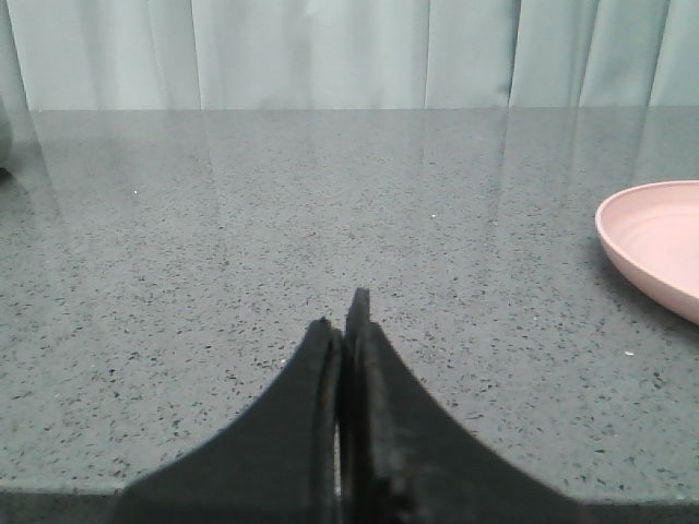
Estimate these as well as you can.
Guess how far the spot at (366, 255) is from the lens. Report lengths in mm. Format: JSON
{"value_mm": 345}

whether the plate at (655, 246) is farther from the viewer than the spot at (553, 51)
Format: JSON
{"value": false}

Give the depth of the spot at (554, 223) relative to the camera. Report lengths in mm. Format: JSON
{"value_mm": 384}

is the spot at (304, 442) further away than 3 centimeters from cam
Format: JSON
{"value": true}

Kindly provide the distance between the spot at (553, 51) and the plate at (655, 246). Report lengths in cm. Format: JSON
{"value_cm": 46.5}

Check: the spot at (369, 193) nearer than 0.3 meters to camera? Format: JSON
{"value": false}

